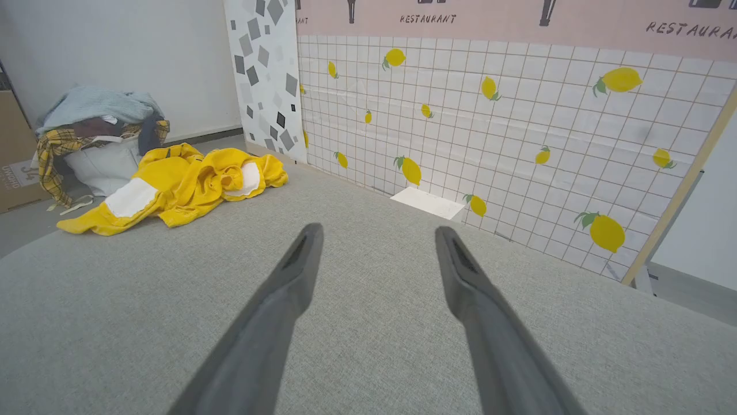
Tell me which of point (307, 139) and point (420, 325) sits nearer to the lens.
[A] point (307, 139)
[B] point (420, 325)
B
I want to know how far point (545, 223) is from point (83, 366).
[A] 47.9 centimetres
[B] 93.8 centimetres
B
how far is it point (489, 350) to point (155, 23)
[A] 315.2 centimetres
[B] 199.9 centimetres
B
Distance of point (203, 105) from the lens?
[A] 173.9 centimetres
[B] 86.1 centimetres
A
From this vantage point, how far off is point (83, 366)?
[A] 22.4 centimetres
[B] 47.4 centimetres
A
